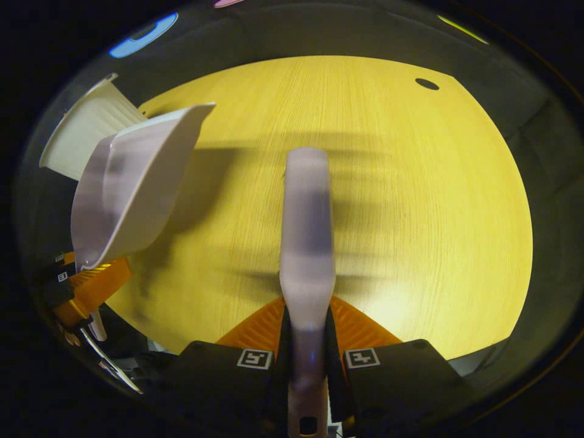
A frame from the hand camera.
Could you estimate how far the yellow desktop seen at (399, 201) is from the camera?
16.1 centimeters.
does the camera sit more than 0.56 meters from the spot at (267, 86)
No.
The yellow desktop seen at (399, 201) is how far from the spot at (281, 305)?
14.3 centimeters.
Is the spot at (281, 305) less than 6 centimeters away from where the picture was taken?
No.
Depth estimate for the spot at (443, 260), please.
13.6 centimeters.
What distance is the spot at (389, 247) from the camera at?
15.3 centimeters.
